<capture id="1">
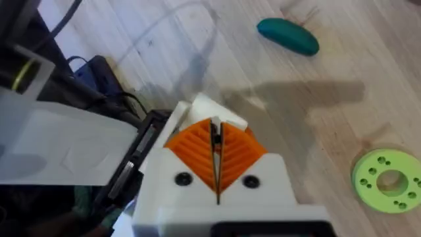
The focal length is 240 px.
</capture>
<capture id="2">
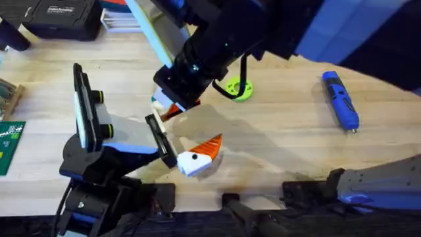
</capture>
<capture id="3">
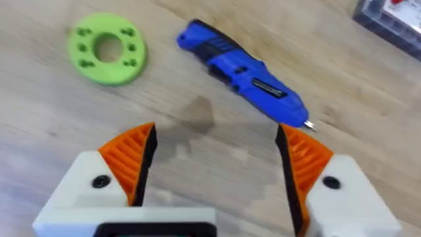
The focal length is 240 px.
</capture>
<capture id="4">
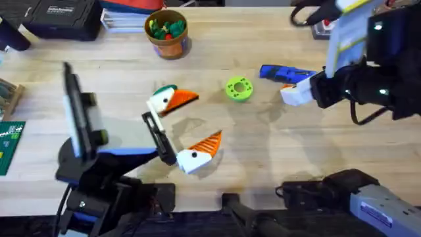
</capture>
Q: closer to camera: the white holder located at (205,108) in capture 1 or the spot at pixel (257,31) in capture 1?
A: the white holder located at (205,108) in capture 1
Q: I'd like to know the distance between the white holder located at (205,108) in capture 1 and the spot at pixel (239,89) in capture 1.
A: ~7.2 inches
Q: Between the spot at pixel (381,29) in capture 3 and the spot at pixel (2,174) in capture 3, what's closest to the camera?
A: the spot at pixel (2,174) in capture 3
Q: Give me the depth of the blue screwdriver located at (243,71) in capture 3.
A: ~12.3 inches
